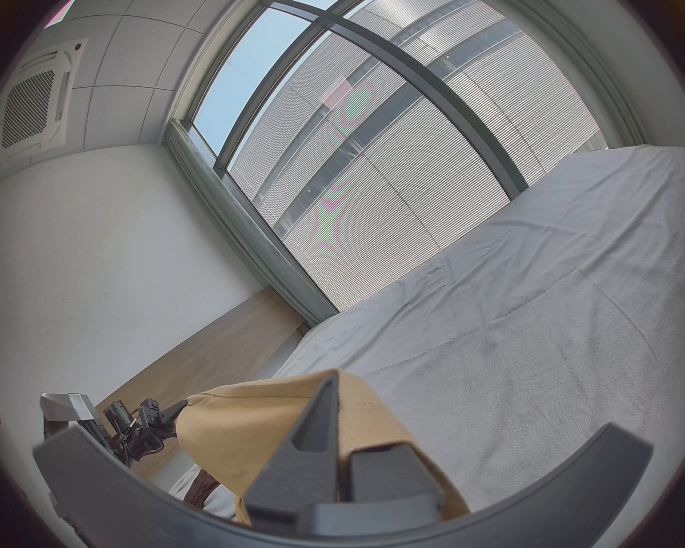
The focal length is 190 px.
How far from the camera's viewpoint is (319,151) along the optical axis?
111.9 cm

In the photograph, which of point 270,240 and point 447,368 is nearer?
point 447,368

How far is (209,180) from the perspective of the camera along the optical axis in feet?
4.177

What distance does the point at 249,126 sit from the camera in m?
1.236

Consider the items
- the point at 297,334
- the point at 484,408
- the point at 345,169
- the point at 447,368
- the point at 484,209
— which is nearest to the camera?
the point at 484,408

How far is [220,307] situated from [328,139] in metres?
1.295

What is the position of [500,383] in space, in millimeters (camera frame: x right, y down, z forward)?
(225, 156, 203)

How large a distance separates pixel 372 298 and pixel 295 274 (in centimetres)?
58.9

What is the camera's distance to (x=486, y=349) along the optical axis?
0.274m

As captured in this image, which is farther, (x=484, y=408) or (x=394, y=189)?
(x=394, y=189)

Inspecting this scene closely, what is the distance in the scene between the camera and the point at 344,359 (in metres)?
0.644

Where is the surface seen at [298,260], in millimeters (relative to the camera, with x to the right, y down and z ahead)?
(-342, -101, 1471)

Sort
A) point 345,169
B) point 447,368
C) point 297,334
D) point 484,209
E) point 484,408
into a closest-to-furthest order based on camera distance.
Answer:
point 484,408 → point 447,368 → point 484,209 → point 345,169 → point 297,334

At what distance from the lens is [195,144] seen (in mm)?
1372

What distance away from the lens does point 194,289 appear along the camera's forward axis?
3.517 feet

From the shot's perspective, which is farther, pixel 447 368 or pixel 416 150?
pixel 416 150

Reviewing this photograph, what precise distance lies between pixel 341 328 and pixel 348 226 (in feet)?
2.079

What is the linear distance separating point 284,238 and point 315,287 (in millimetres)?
452

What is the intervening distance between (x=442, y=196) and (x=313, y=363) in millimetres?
1072

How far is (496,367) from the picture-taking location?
0.758 ft

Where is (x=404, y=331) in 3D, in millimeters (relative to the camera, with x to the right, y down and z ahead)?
(180, 166, 534)

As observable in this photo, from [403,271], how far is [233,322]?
1.117 metres

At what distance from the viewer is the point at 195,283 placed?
1.101m
